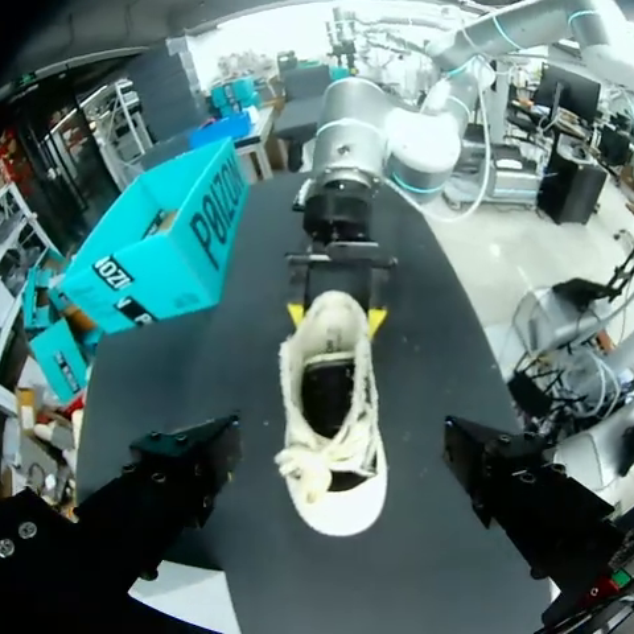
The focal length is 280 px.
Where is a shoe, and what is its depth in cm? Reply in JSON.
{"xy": [330, 462], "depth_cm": 20.5}
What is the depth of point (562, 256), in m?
1.350
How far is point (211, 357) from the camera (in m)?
0.363
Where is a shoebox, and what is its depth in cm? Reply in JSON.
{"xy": [152, 263], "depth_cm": 31.4}
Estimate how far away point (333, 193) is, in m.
0.266
